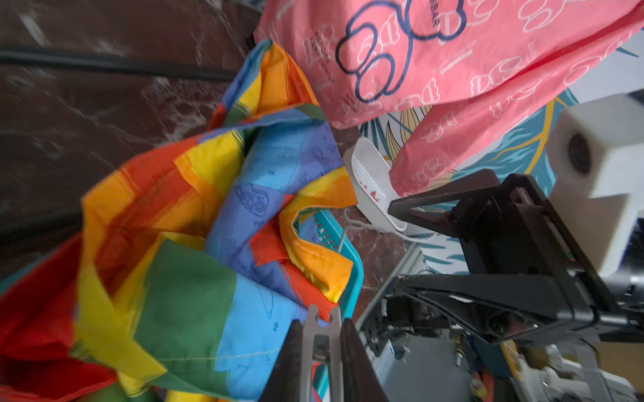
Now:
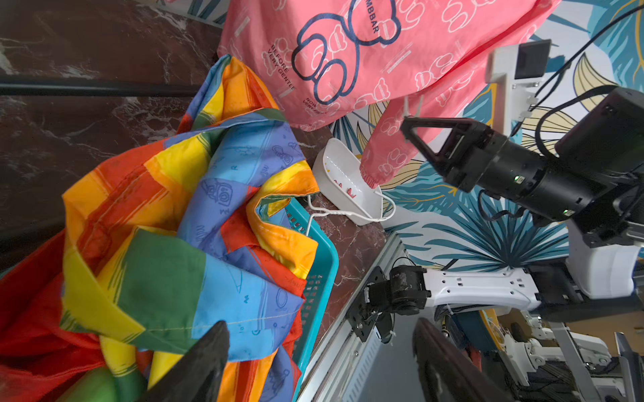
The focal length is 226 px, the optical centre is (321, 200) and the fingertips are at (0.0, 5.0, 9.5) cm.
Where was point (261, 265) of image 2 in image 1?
[292, 284]
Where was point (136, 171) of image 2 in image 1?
[165, 168]
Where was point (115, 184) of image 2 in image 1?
[142, 185]
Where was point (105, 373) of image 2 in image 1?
[117, 389]
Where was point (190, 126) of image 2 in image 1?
[224, 118]
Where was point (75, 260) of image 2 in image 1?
[90, 282]
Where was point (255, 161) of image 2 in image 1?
[294, 166]
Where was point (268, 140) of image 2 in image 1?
[307, 141]
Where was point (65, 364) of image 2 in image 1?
[74, 381]
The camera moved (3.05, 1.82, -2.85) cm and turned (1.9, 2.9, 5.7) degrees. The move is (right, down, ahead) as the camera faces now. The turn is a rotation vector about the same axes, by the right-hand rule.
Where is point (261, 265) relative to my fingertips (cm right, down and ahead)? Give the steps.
Same point in image 1: (292, 284)
Lens distortion: small
Corrected for the turn = (292, 284) rotated by (-1.9, -2.9, -5.7) degrees = (289, 296)
Shift in y = 296 - 265 = 31 px
Pixels from centre = 296 - 200 = 96 px
Depth = (focal length × move down - pixels from centre × move ahead) / shift = (226 × 1.82 - 96 × (-2.85)) / 31 = (411.32 - (-273.6)) / 31 = 684.92 / 31 = 22.1 cm
Right of the camera ≈ -5.9 cm
Down from the camera ≈ 6.0 cm
Offset = (right, down, depth) - fingertips = (-5.9, 6.0, 22.1) - (0.0, 5.0, 9.5) = (-5.9, 1.0, 12.6) cm
Would closing now pinch that exact spot? no
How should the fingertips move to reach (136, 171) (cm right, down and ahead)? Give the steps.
Same point in image 1: (165, 168)
Lens distortion: small
Corrected for the turn = (165, 168) rotated by (-1.9, -2.9, -5.7) degrees = (146, 191)
Shift in y = 191 - 171 = 20 px
Pixels from centre = 191 - 200 = -9 px
Depth = (focal length × move down - pixels from centre × move ahead) / shift = (226 × 1.82 - (-9) × (-2.85)) / 20 = (411.32 - 25.65) / 20 = 385.67 / 20 = 19.3 cm
Right of the camera ≈ -15.9 cm
Down from the camera ≈ -2.3 cm
Offset = (right, down, depth) - fingertips = (-15.9, -2.3, 19.3) - (0.0, 5.0, 9.5) = (-15.9, -7.3, 9.8) cm
Would closing now pinch that exact spot? no
